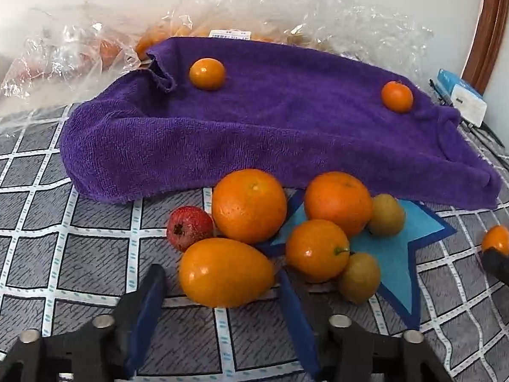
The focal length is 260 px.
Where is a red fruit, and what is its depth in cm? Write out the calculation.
Pixel: (190, 228)
Opposite edges: (166, 236), (209, 215)
Apparent size = sqrt((209 - 166)^2 + (236 - 215)^2) = 48 px
Physical size ≈ 2.4 cm
Depth = focal length * physical size / apparent size = 260 * 2.4 / 48 = 13.0 cm
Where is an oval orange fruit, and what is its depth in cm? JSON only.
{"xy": [226, 273], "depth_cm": 9.7}
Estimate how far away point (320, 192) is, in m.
0.131
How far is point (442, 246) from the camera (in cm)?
14.0
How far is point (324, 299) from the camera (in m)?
0.117
